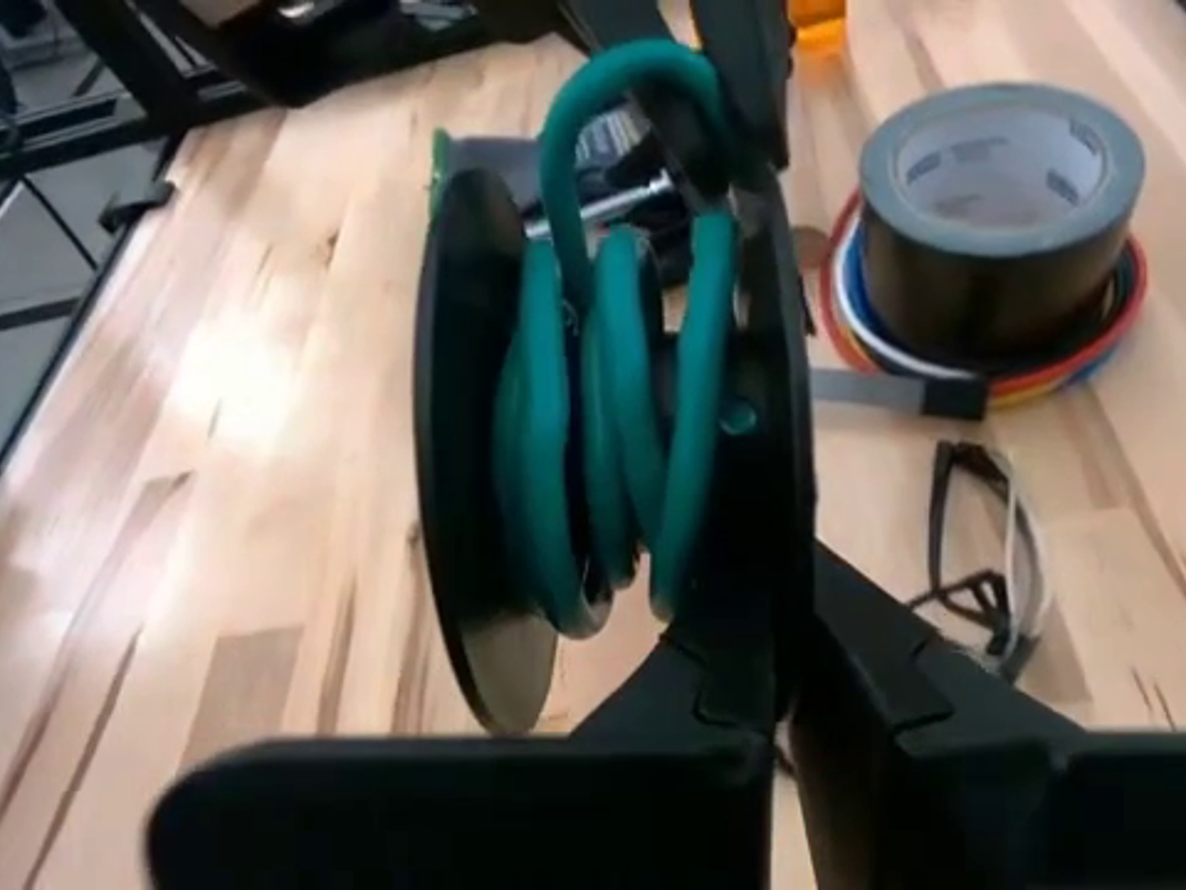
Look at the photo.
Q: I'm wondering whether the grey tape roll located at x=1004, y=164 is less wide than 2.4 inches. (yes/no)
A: no
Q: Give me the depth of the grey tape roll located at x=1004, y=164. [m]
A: approx. 0.354 metres
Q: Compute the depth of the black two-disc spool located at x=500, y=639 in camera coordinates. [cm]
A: approx. 9.8 centimetres
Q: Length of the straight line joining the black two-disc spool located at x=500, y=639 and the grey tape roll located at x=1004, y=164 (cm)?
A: approx. 33.7 centimetres
